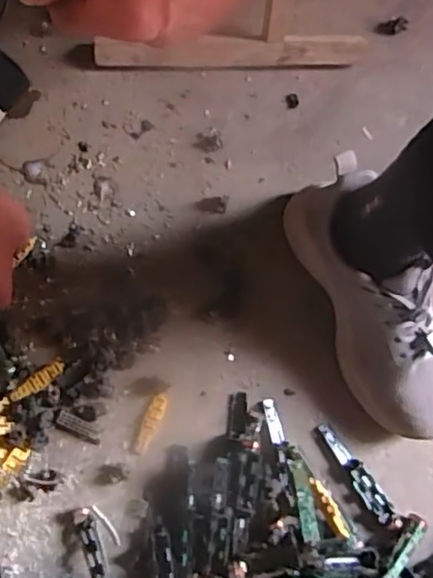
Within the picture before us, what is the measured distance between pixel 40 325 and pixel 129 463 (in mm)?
160

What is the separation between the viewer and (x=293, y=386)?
0.61m

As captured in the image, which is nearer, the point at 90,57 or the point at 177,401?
the point at 177,401

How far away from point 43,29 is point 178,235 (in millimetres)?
293

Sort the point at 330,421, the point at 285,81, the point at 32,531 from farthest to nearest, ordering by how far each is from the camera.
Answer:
the point at 285,81 > the point at 330,421 > the point at 32,531

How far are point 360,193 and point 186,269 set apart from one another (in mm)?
187

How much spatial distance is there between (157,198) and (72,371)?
20.6cm

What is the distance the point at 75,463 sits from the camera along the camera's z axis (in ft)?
1.85

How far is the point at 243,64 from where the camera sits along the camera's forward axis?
69.4cm

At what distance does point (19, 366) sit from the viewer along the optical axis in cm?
57.0

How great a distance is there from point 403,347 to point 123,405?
0.26m

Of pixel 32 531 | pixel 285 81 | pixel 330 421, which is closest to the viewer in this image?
pixel 32 531

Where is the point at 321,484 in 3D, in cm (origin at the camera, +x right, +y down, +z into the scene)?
(9.0, 17.6, 57.7)

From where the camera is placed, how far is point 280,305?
63.5 centimetres

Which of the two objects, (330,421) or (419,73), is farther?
(419,73)

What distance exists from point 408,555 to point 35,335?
39.3cm

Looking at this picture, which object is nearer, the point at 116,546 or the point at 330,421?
the point at 116,546

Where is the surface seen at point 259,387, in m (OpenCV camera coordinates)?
(0.038, 0.096, 0.611)

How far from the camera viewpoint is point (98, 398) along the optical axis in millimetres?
575

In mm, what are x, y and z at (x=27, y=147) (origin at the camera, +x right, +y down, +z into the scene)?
(-212, -158, 629)

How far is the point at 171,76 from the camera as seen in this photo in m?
0.67

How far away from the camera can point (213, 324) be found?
617 millimetres

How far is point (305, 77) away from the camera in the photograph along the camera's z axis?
700 mm
